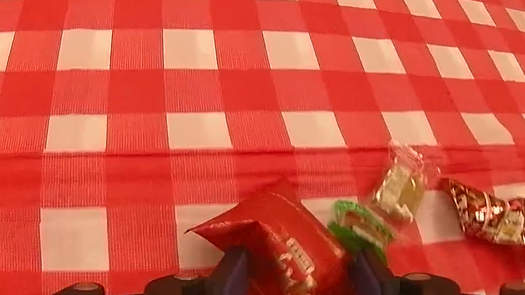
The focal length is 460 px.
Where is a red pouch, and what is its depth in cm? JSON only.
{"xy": [297, 265], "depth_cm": 14.3}
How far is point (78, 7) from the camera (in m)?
0.224
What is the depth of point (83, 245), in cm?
16.1
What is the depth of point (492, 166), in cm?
24.3
